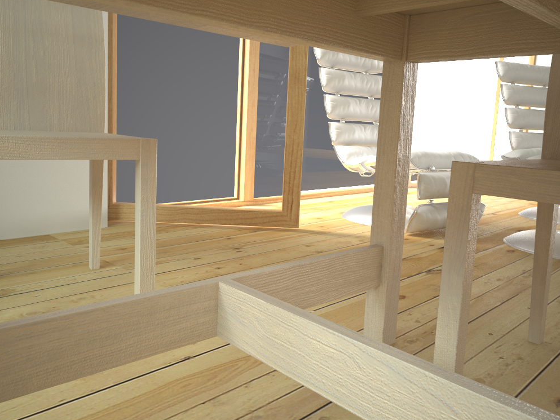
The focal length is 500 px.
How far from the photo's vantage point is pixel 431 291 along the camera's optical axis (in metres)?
1.55

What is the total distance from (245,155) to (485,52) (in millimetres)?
1481

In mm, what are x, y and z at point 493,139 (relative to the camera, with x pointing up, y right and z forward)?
(793, 2396, 5615)

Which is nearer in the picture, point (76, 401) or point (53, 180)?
point (76, 401)

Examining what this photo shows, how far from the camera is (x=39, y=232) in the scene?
202 cm

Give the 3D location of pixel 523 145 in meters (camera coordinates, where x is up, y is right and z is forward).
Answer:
(0.41, 1.52, 3.12)

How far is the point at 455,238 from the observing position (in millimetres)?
848

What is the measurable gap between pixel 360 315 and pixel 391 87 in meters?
0.60

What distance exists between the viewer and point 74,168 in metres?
2.08

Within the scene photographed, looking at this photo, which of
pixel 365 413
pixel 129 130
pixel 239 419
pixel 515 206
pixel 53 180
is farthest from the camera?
pixel 515 206

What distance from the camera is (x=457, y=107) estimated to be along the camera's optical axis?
4864 mm

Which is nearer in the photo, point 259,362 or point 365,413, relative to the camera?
point 365,413

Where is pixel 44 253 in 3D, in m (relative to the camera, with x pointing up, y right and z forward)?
(-0.15, -0.83, 1.75)

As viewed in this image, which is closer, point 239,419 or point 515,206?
point 239,419

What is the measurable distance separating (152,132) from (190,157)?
0.67 feet

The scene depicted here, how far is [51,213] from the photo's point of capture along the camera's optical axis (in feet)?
6.69

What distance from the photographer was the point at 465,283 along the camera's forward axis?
2.80 feet

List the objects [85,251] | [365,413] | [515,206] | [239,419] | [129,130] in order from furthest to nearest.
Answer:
[515,206] > [129,130] > [85,251] > [239,419] > [365,413]

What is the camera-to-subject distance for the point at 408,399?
0.55m

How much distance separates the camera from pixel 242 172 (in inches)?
90.6

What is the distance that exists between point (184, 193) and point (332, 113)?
97 cm

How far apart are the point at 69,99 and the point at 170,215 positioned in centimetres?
96

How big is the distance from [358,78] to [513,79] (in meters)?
1.13
